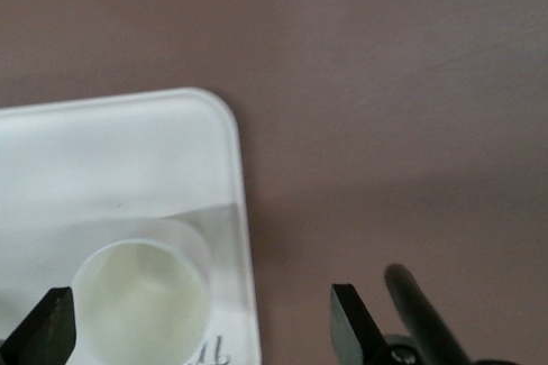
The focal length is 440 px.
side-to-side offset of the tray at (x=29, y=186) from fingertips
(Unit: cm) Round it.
Close to 13 cm to the left.
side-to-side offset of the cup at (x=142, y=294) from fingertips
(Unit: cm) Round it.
Close to 5 cm to the left.
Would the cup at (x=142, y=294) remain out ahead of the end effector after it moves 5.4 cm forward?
Yes
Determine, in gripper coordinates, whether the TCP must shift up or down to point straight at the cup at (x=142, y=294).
Move the gripper down.
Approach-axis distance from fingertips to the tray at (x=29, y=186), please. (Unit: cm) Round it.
15 cm from the fingertips.
